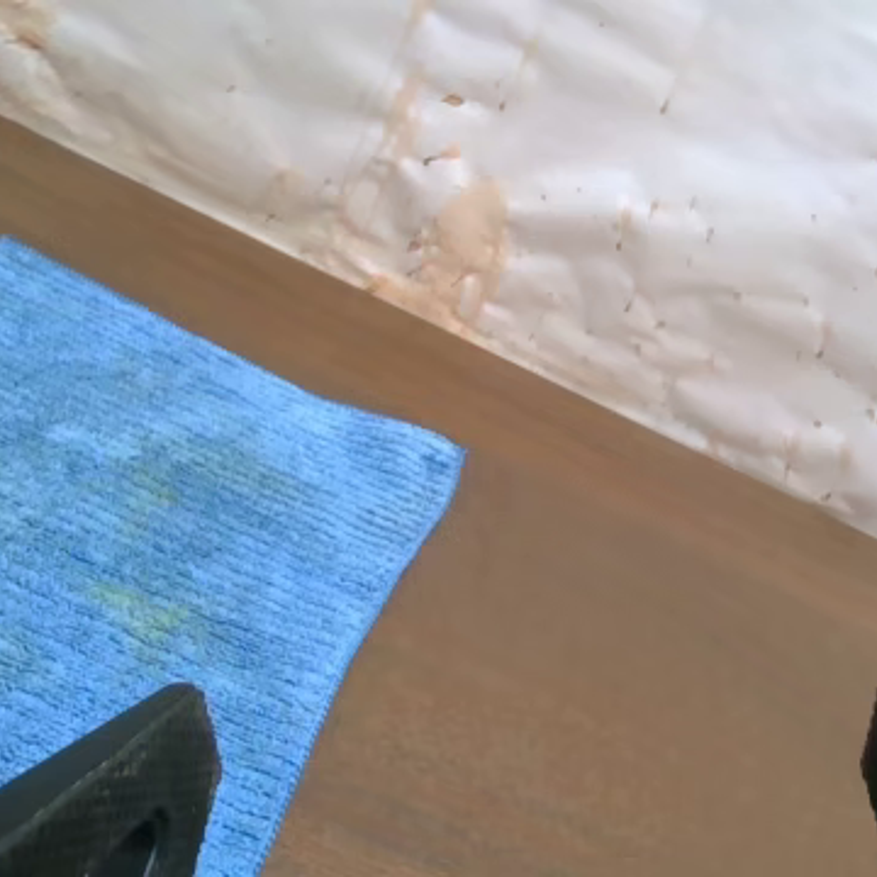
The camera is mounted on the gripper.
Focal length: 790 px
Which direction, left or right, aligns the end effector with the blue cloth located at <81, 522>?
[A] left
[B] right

A

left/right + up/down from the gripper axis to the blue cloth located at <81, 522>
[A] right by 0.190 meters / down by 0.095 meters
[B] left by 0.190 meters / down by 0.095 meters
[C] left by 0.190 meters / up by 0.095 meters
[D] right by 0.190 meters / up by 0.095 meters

B

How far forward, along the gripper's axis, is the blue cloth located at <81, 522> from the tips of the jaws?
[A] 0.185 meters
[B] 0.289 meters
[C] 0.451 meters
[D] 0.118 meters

A

